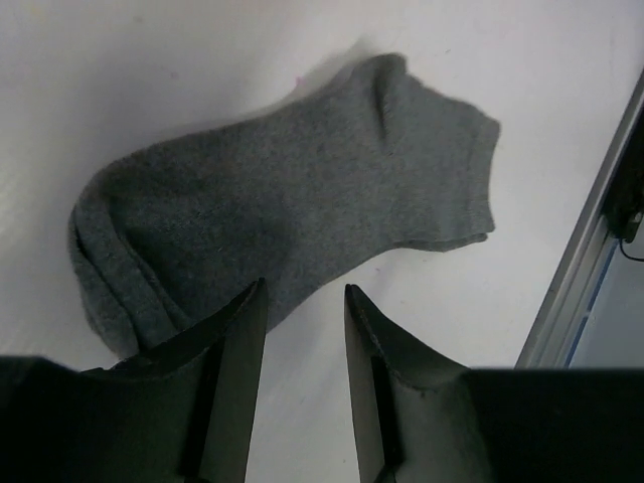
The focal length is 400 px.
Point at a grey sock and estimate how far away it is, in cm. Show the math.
Pixel: (369, 166)
Opposite edges: (252, 120), (319, 286)
Size in the image = sqrt((319 - 252)**2 + (286 - 120)**2) = 179 px
Physical size ~ 8.2 cm
Depth = focal length * physical size / size in the image = 400 * 8.2 / 179 = 18.3 cm
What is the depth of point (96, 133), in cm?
13.9
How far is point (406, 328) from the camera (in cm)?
24.3
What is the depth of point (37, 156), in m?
0.13
